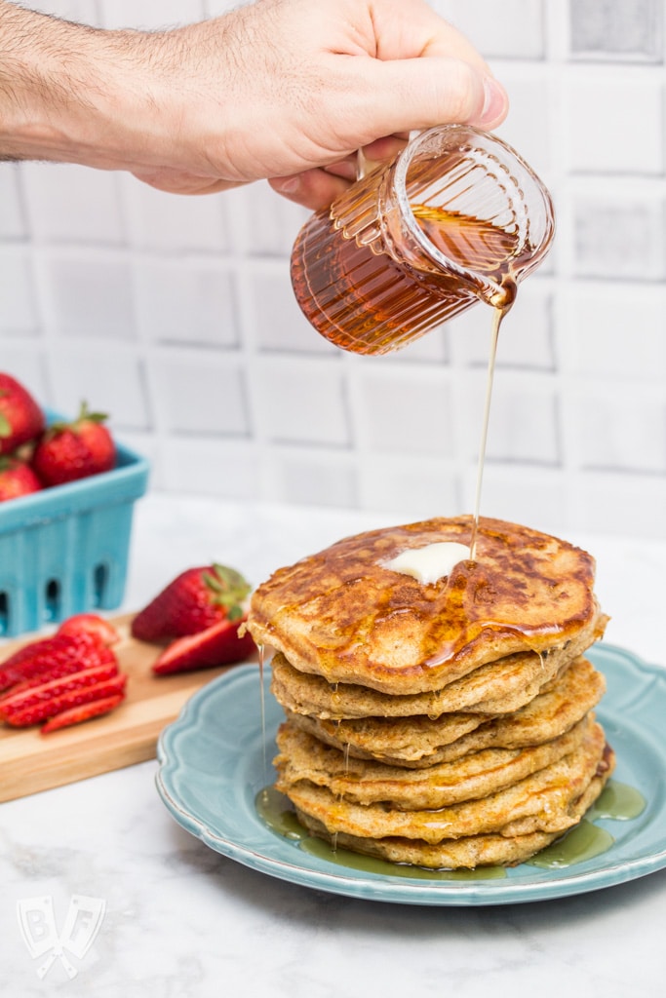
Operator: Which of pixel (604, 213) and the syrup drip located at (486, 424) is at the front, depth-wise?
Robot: The syrup drip located at (486, 424).
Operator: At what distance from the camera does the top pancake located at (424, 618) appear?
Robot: ~66.5 centimetres.
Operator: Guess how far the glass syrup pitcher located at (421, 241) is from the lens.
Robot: ~65.6 centimetres.
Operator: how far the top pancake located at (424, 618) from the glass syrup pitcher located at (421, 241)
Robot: ~12.2 centimetres.
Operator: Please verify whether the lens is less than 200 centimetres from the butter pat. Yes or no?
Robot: Yes.
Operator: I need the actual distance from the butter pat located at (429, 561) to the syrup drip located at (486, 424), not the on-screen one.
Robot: ~5.0 centimetres.
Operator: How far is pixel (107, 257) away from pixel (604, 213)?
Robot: ~26.4 centimetres.
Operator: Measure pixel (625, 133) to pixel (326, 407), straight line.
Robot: ~21.1 centimetres.
